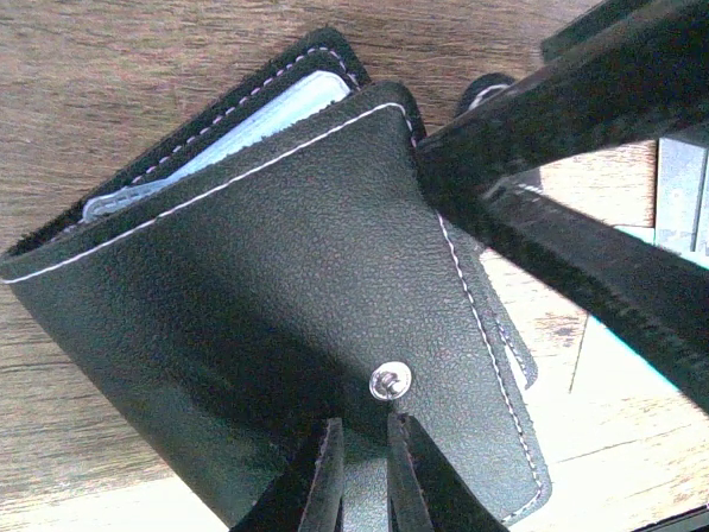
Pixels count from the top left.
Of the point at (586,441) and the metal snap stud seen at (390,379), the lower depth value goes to the metal snap stud seen at (390,379).
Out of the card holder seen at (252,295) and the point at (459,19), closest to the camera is the card holder seen at (252,295).
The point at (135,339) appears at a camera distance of 3 inches.
